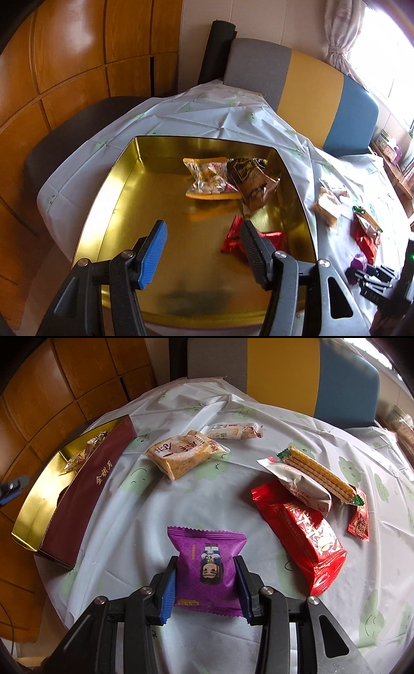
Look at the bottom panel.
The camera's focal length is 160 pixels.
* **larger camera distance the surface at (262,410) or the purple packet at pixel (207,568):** The surface at (262,410).
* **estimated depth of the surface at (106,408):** 73.7 cm.
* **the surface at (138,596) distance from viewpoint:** 7.0 cm.
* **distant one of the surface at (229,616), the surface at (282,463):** The surface at (282,463).
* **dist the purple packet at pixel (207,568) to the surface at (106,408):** 122.5 cm.
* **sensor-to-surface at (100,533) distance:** 14.4 cm.
